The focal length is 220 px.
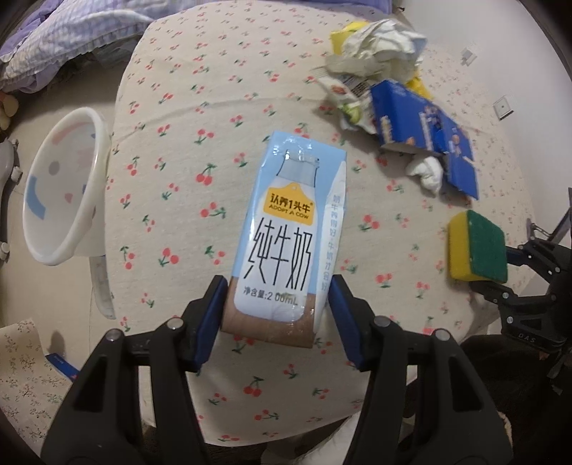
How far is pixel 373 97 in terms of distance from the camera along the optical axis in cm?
15.3

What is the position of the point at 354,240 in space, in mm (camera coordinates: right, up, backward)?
(57, -11, -157)

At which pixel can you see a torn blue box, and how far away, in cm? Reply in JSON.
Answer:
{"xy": [422, 132], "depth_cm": 14.9}

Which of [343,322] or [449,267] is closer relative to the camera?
[343,322]

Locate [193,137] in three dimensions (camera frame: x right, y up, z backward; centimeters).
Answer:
(-6.9, 7.3, -16.2)

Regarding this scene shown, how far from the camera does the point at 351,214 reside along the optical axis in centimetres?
16.1

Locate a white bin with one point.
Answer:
[64, 193]

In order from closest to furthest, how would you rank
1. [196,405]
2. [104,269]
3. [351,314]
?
[351,314] → [196,405] → [104,269]

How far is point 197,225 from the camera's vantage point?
14.6 cm

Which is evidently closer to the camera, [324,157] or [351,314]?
[351,314]

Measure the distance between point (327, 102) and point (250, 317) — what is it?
0.193m

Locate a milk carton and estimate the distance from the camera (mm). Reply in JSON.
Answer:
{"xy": [286, 236], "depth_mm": 109}

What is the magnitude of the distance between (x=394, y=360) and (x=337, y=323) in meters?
0.041

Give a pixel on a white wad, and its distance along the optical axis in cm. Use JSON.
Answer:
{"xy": [427, 174], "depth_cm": 16.4}

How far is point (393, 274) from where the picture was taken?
0.154m

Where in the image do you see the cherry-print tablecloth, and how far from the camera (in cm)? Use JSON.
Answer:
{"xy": [172, 118], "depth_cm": 16.6}

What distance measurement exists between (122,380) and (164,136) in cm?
17.9

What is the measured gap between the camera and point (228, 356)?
0.128 metres

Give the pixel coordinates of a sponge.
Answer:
[479,247]

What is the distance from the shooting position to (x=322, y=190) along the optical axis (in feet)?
0.396

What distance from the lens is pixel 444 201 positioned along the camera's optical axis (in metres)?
0.179

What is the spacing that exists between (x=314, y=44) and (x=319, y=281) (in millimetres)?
285

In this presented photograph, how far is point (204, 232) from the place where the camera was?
0.479 ft
